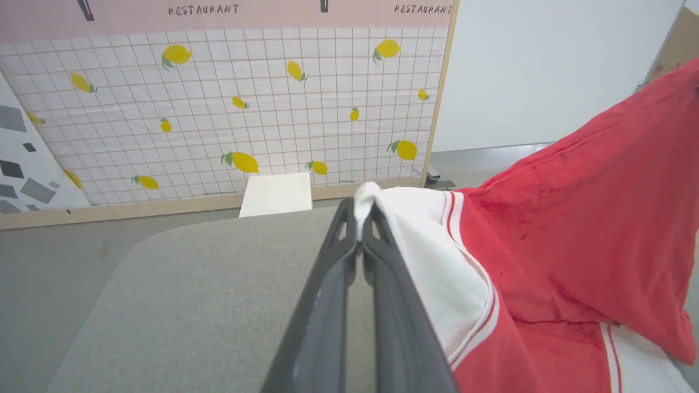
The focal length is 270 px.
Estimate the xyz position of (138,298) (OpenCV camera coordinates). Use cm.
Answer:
(-29.4, 15.7, 36.2)

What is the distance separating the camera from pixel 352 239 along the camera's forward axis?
8.0 cm

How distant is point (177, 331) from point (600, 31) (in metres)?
1.687

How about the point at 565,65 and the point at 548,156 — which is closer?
the point at 548,156

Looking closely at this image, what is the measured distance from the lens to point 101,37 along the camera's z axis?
65.4cm

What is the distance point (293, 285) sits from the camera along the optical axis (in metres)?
0.363

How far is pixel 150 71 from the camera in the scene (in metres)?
0.723

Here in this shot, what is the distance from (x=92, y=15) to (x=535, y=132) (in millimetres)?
1739

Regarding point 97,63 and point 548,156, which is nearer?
point 548,156

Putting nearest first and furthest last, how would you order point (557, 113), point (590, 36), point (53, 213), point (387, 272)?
point (387, 272) → point (53, 213) → point (590, 36) → point (557, 113)

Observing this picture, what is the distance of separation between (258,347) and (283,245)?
15.7 cm

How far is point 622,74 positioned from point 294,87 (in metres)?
1.536

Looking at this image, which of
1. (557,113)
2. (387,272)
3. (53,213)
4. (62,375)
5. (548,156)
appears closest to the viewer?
(387,272)

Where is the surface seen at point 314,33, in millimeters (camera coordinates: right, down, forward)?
(-96, -435, 745)

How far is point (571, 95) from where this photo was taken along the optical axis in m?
1.223

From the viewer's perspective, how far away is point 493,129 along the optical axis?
1.264 m

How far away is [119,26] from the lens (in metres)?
0.649

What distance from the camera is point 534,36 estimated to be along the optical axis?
3.374 feet

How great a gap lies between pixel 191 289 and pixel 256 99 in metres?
0.622

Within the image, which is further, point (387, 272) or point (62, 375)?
point (62, 375)

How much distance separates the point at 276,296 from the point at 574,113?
5.346ft

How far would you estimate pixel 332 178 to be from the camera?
3.446 feet

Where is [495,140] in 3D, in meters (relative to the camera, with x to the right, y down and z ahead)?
(0.725, -0.234, 1.302)
